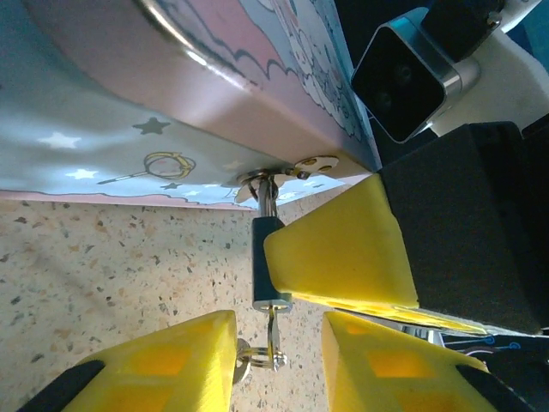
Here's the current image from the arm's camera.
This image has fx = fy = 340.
The distance from the surface at [226, 292] to the surface at [443, 151] is 0.112m.
The distance from the surface at [181, 352] to the surface at [82, 306] is 0.046m.
The distance from the surface at [270, 304] to the surface at [486, 224] is 0.060m.
From the viewpoint of this photo, the surface at [226, 292] is 0.157m away.
Comparing how far the surface at [82, 306] and the surface at [181, 352] are from the camera, the nearer is the surface at [181, 352].
Checking the surface at [200, 313] against the surface at [486, 224], the farther from the camera turns out to be the surface at [200, 313].
From the viewpoint of this photo, the surface at [443, 151] is 0.083m away.
The surface at [270, 304] has a depth from the camera of 0.099m.
